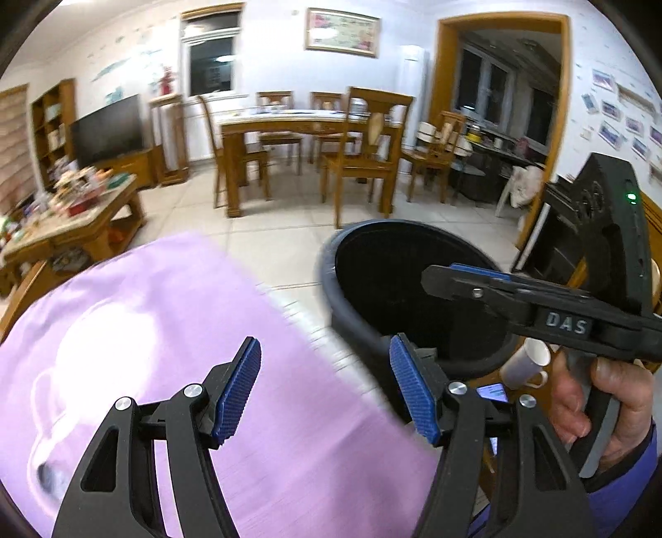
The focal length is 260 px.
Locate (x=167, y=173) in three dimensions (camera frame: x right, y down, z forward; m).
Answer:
(-1.953, -1.278, 2.533)

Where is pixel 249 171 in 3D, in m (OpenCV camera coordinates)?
(-0.881, -1.222, 2.695)

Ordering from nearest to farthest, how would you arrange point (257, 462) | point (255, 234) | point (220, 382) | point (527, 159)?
1. point (220, 382)
2. point (257, 462)
3. point (255, 234)
4. point (527, 159)

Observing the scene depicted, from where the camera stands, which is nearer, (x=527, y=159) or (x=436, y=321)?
(x=436, y=321)

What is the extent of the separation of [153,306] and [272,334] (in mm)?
142

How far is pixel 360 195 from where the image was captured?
2343mm

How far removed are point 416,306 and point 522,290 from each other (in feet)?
1.127

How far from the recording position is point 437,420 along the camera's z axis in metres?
0.065

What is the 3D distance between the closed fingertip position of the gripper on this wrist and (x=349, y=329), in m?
0.095

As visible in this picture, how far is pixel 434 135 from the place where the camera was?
235.2 centimetres

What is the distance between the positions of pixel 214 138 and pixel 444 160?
2237 millimetres

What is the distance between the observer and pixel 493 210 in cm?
256.7

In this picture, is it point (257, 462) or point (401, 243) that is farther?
point (401, 243)

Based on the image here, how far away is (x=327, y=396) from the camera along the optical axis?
172mm

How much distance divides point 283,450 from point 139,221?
2.218 meters

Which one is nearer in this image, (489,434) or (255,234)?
(489,434)

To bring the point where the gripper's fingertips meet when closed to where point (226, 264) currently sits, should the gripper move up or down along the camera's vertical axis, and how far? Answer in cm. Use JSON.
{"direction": "up", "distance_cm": 4.9}

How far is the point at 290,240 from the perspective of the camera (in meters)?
1.664

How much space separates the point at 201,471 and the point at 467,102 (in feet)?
15.740

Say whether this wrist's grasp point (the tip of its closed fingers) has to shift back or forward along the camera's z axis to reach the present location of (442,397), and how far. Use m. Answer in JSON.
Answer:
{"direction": "back", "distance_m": 0.058}

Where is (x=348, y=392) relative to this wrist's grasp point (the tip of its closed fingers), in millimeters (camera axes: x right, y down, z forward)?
(17, 50, 44)

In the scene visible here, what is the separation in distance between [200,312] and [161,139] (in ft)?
10.691

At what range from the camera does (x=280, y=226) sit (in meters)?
1.800

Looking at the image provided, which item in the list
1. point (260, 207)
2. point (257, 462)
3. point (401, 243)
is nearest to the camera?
point (257, 462)

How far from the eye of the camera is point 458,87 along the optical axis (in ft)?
9.256

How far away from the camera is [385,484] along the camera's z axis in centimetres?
12.6

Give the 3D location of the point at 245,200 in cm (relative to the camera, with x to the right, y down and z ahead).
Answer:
(-70.4, -67.1, 211.2)
